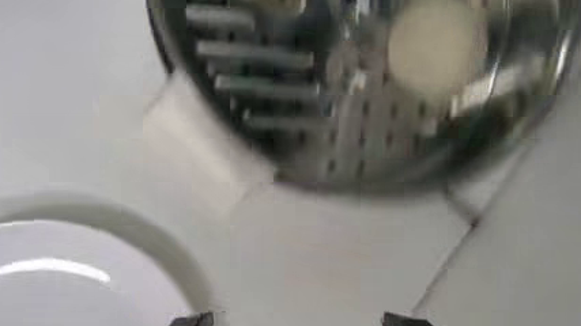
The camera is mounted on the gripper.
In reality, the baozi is 72 mm wide.
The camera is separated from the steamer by 353 mm.
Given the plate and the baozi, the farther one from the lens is the plate.
